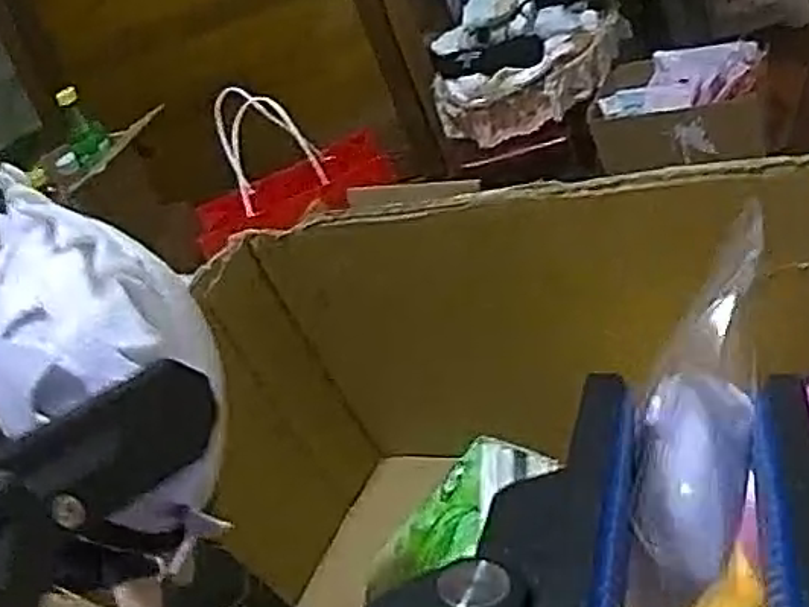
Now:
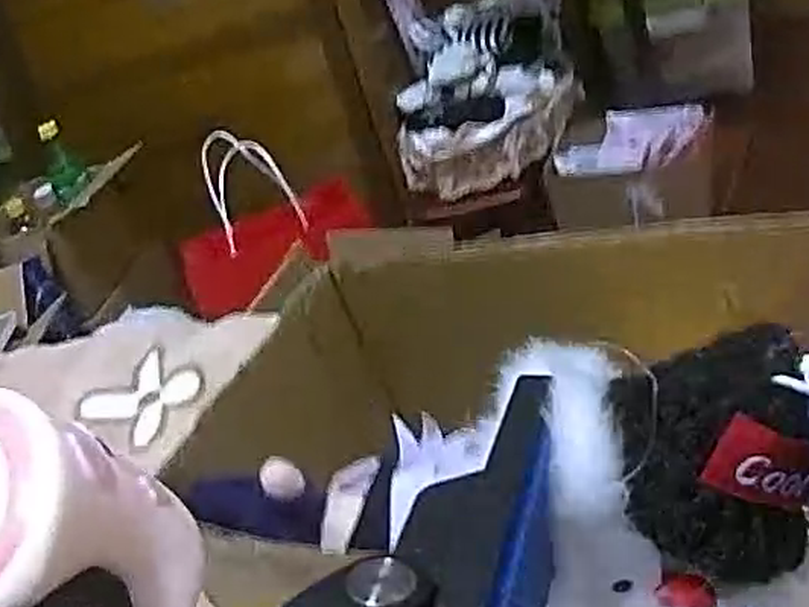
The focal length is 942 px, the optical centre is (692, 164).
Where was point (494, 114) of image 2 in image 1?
[533, 57]
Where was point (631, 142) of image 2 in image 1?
[680, 80]
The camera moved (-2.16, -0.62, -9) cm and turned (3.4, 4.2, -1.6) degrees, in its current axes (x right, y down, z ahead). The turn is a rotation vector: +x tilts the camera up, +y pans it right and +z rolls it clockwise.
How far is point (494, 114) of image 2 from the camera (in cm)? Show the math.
Same point in image 1: (533, 57)
Lens distortion: small
With the camera's turn undone = (533, 57) rotated by (-3.4, -4.2, 1.6) degrees = (464, 107)
Disparity in x = 464 - 494 = -30 px
Pixels from centre = 464 - 692 = -228 px
Depth = (focal length * move right - pixels from centre * move ahead) / disparity = (942 * (-2.16) - (-228) * (-9)) / (-30) = (-2034.72 - 2052) / (-30) = -4086.72 / (-30) = 136.2 cm
